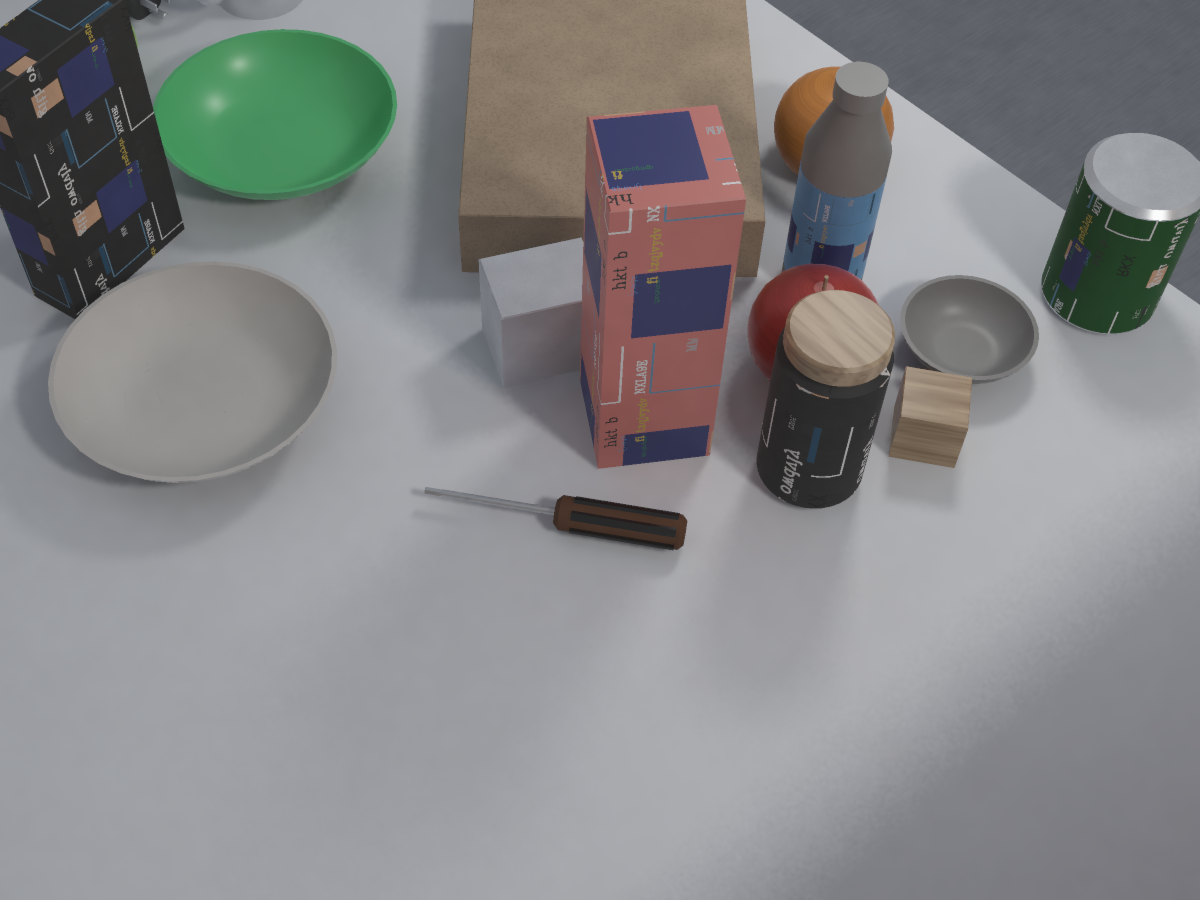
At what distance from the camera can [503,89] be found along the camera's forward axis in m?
1.05

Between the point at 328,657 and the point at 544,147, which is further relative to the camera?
the point at 544,147

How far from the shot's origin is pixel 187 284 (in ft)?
3.20

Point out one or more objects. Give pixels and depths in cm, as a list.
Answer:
- box [533, 310]: 91.8 cm
- bowl [275, 113]: 110.0 cm

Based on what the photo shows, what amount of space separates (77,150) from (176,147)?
0.14 metres

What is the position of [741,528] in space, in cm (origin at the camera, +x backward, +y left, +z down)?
(-90.9, -8.2, 4.5)

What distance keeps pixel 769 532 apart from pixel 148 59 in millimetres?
583

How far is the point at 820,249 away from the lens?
0.97m

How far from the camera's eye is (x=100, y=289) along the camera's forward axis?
3.247 feet

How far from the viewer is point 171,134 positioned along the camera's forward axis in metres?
1.05

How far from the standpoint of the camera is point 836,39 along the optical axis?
2237mm

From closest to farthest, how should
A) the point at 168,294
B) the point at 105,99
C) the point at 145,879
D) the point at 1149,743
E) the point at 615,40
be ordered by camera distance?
the point at 145,879
the point at 1149,743
the point at 105,99
the point at 168,294
the point at 615,40

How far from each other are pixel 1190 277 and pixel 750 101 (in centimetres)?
113.2

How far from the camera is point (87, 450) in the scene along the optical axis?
0.89 meters

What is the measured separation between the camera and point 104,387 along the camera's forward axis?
0.94m

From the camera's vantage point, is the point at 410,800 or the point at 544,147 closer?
the point at 410,800

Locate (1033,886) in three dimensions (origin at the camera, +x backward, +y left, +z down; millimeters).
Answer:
(-786, -216, 218)

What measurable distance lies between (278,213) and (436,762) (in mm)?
415
